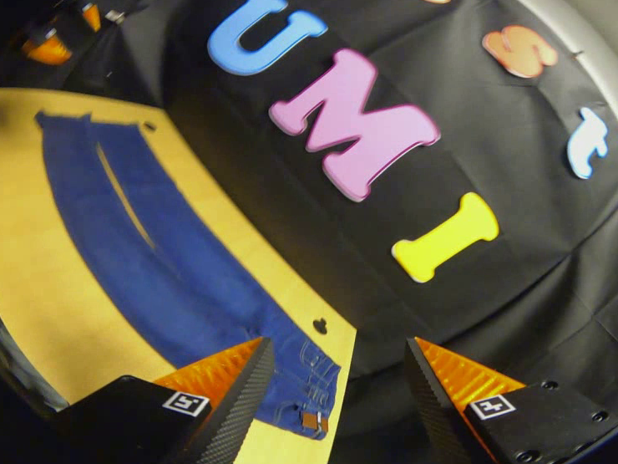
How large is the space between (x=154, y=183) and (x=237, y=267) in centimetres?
31.4

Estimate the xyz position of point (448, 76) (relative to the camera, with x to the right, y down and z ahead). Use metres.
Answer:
(0.323, -0.425, 0.474)

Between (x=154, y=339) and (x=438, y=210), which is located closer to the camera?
(x=154, y=339)

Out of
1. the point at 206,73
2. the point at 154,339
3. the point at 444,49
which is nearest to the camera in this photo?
the point at 154,339

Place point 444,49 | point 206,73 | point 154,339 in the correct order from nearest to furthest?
1. point 154,339
2. point 444,49
3. point 206,73

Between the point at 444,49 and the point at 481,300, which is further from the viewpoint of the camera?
the point at 481,300

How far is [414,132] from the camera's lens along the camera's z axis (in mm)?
548

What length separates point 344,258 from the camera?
0.729 meters

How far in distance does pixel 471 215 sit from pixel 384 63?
0.484m

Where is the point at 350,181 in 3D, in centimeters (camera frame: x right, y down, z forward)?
(10.0, -14.1, 63.3)

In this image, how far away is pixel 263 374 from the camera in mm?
115

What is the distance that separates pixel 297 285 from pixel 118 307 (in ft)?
1.740

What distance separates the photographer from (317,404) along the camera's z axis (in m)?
0.422

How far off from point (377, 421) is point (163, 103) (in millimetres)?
1406

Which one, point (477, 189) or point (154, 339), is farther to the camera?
point (477, 189)

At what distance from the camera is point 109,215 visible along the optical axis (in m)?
0.401

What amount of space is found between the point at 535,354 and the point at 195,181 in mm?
1178

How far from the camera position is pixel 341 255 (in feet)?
2.388

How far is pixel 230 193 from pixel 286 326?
1.496 ft

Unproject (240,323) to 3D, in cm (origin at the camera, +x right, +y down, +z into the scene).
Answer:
(-13.3, 19.6, 46.8)

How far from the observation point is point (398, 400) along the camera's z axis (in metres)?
0.679

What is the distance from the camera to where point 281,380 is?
16.48 inches

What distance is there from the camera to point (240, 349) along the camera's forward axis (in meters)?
0.123
